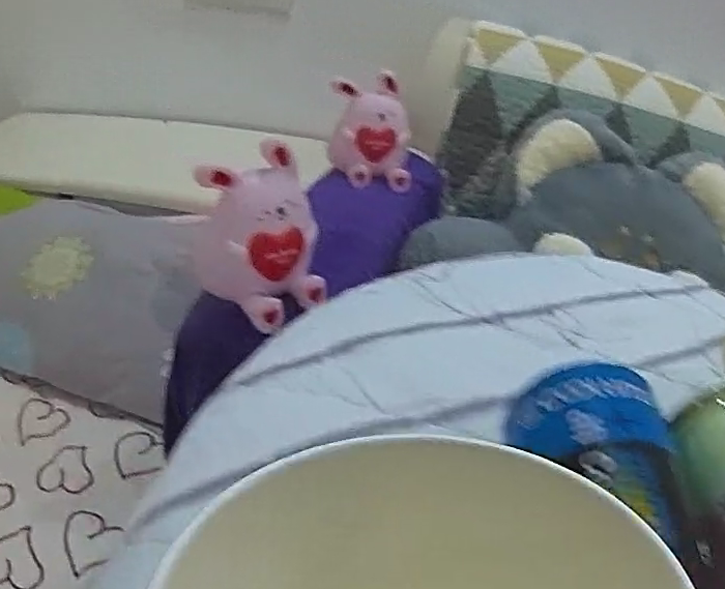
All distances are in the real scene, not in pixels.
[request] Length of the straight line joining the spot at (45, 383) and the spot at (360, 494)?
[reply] 36.6 in or so.
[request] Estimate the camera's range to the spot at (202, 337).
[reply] Close to 23.0 in.
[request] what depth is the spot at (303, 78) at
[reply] Estimated at 50.8 in.
